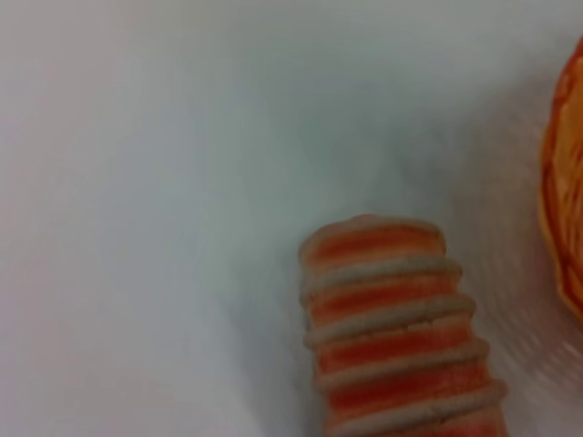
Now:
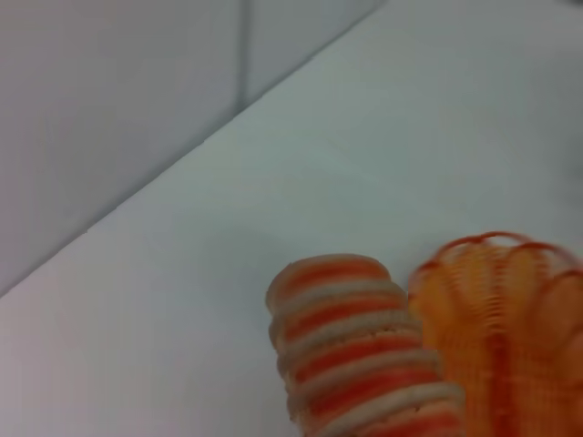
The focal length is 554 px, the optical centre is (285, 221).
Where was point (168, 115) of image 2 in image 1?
out of view
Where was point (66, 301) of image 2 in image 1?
out of view
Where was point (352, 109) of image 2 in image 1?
out of view
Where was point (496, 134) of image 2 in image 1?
out of view
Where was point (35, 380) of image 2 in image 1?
[45, 32]
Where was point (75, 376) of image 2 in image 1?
[91, 42]
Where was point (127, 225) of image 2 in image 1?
out of view
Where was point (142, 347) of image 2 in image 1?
[177, 34]
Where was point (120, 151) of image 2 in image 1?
out of view
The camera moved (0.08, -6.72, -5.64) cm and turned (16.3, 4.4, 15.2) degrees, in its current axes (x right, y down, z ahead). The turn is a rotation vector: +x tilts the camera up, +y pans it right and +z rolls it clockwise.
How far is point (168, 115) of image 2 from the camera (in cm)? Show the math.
Same point in image 1: out of view, so can't triangulate
Estimated depth ≈ 38.4 cm
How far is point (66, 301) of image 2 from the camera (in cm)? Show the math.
Same point in image 1: out of view, so can't triangulate
Estimated depth ≈ 34.2 cm
